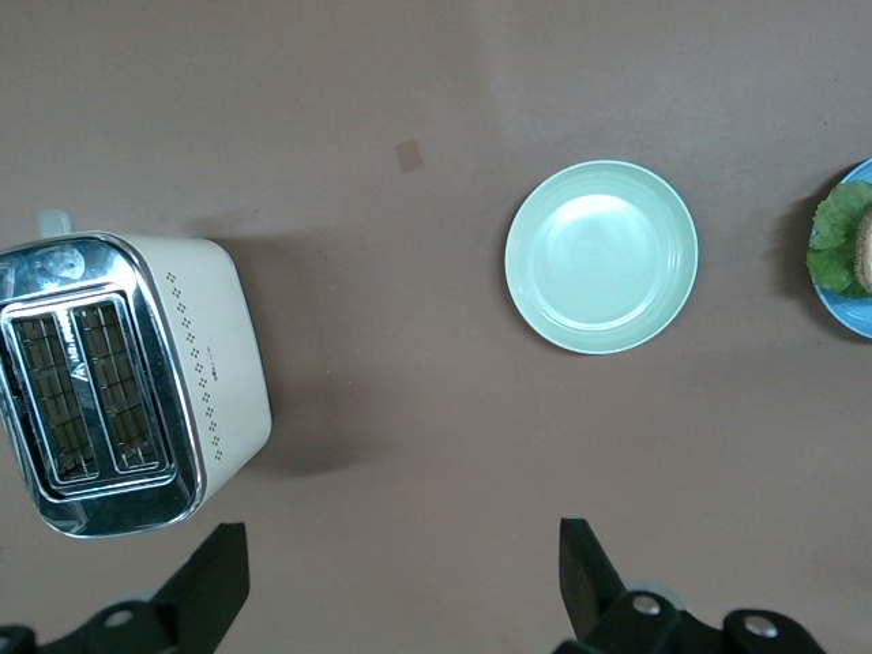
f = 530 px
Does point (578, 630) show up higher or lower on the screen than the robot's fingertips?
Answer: In the photo, point (578, 630) appears lower than the robot's fingertips.
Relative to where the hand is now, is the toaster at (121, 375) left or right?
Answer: Should be left.
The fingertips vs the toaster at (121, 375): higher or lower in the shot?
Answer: In the shot, the fingertips appear lower than the toaster at (121, 375).
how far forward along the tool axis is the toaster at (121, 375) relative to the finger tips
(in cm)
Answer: 26.9 centimetres or so.
